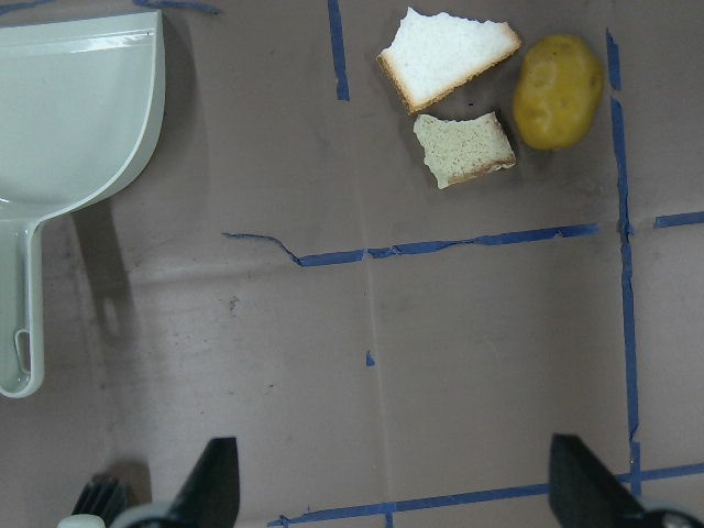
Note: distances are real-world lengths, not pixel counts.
Tell me the distance between the point at [641, 436] and the point at [266, 336]. A rough figure will do. Write numbers in words.
=> Thirty-six centimetres.
distance from camera to the point at [266, 336]? A rough figure will do. Write numbers in words.
=> Forty-six centimetres.
distance the point at [24, 62] and the point at [463, 78]
A rough figure will do. Write numbers in words.
=> Thirty-seven centimetres.
between the point at [641, 436] and the point at [9, 305] which is further from camera
=> The point at [641, 436].
Estimate the real-world distance between the point at [9, 305] and the point at [158, 413]. A rough figure will do. Write numbers in words.
=> Sixteen centimetres.
Depth of the point at [463, 78] from the viewer? A rough figure will do. Write numbers in words.
=> Forty-three centimetres.
distance from camera to the point at [158, 413]? A rough figure will do. Write numbers in words.
=> Forty-seven centimetres.
Please report the distance between the lens and the point at [24, 62]. A rough figure will do. Write numbers in words.
=> Forty-three centimetres.
